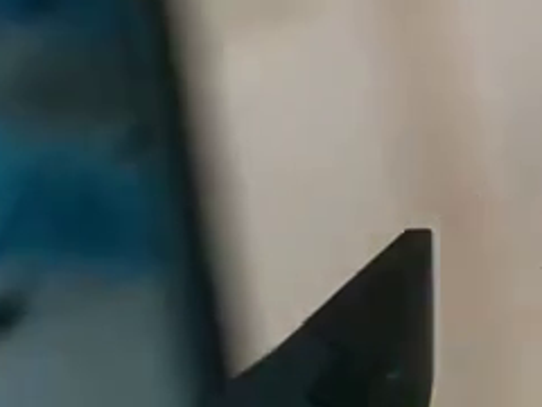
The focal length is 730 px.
How much is the distance from the surface at (398, 168) to the surface at (154, 62)?
Answer:
roughly 0.101 meters
Between the surface at (452, 365) and the surface at (206, 353), how far is it?
Answer:
roughly 0.093 meters
Which is more close to camera, the surface at (357, 383) or the surface at (154, 62)?
Answer:
the surface at (357, 383)
Tell me the distance between the camera and the surface at (190, 89).
Answer:
roughly 0.291 meters
